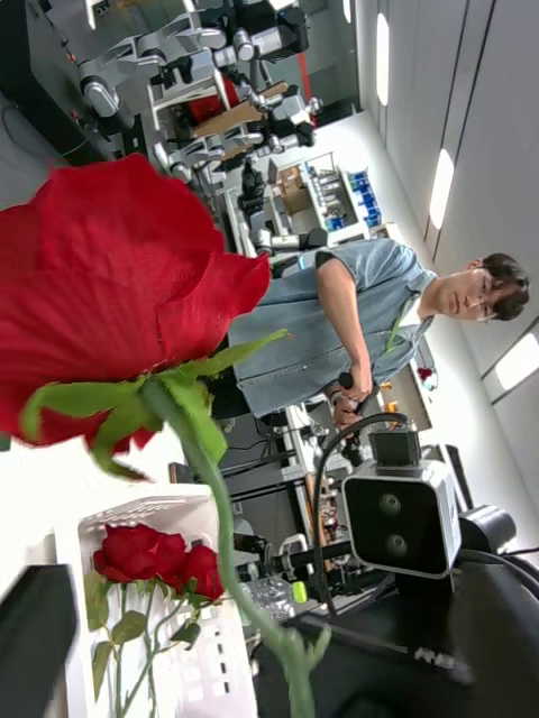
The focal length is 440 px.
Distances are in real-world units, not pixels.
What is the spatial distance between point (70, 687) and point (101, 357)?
0.490 metres

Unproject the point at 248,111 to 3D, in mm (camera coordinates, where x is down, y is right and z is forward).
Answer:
(-2186, -161, 3851)

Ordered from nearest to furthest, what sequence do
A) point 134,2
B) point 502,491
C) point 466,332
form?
point 134,2, point 502,491, point 466,332

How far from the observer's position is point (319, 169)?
6.297 m

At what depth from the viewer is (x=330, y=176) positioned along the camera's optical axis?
625.3cm

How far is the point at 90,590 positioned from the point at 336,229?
19.730ft

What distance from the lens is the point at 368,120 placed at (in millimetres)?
6358

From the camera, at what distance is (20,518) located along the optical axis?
0.463 m

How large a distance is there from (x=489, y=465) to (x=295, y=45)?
4.718m

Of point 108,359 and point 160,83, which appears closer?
point 108,359

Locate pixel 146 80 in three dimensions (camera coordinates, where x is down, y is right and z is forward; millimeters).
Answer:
(-1480, -637, 2307)

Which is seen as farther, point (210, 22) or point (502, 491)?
point (502, 491)

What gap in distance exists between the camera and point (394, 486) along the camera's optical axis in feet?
0.577

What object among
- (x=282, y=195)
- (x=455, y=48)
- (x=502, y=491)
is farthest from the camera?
(x=282, y=195)

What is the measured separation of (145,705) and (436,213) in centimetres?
554.6

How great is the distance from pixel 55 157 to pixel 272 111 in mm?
1804

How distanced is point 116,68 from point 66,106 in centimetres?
35.2

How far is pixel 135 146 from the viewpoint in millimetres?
3279

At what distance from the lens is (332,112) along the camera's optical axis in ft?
20.957

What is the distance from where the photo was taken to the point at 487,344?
5.122 metres

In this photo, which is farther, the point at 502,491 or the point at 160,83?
the point at 502,491

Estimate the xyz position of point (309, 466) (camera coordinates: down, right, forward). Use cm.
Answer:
(64.9, 25.6, 266.7)

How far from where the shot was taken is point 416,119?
5.027m
